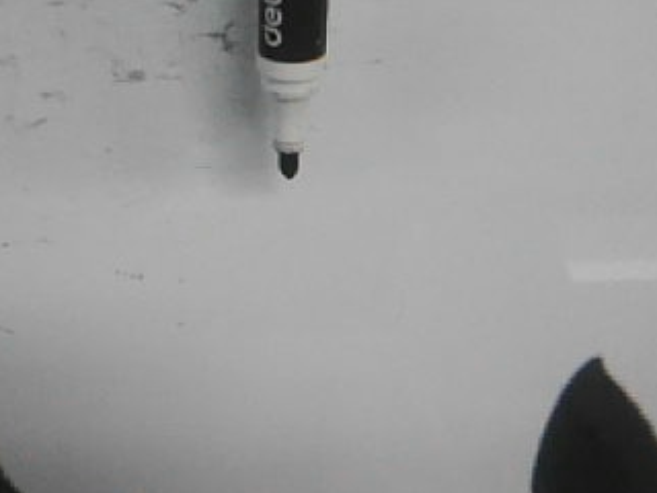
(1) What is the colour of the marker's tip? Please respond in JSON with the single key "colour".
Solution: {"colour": "black"}
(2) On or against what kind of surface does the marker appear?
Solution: The marker appears against a pale, smooth surface with dark smudges.
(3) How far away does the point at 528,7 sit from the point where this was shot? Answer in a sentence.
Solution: In this image, the depth of the point at 528,7 is roughly 23.1 centimeters.
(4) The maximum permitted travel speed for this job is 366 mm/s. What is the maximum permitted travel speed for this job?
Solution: 366 mm/s
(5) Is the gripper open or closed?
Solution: It appears open.
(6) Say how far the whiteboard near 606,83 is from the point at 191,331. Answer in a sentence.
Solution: distance from the whiteboard near 606,83 to the point at 191,331 is roughly 12.5 centimeters
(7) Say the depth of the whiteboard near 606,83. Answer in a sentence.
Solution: Judging by eye, the whiteboard near 606,83 is 24.2 centimeters from the camera.
